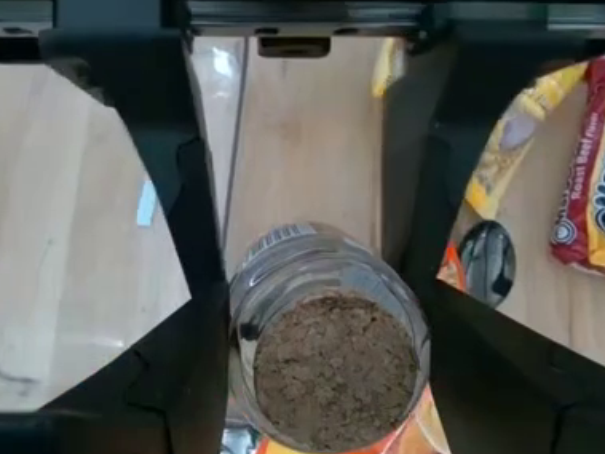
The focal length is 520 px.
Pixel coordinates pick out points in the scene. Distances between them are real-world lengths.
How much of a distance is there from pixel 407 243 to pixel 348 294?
38 mm

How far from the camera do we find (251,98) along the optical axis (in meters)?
0.336

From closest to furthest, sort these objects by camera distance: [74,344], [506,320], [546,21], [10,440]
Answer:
[10,440], [506,320], [546,21], [74,344]

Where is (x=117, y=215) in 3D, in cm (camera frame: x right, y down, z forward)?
(-11.7, -0.8, 32.0)

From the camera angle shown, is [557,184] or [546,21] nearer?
[546,21]

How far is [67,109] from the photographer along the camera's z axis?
33.3cm

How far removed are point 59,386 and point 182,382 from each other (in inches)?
10.90

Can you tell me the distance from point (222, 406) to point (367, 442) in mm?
26

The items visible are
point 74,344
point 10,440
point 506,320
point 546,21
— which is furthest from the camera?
point 74,344

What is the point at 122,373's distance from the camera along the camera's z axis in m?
0.067

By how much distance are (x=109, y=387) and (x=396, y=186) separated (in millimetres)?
91

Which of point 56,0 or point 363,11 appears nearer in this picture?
point 56,0

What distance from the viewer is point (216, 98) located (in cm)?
33.6

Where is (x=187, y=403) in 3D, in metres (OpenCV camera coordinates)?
(-0.016, 0.024, 0.070)

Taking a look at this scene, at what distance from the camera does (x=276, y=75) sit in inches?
13.36

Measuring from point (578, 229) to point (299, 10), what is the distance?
241 mm

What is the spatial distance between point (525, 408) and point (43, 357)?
304 millimetres

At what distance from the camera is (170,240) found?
318 mm

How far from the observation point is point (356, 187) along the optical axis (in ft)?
1.071

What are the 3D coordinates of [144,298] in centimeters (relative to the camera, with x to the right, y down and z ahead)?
(-9.7, 4.3, 31.1)

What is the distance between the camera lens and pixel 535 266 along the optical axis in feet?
1.044

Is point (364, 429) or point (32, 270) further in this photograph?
point (32, 270)

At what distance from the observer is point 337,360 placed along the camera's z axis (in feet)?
0.290
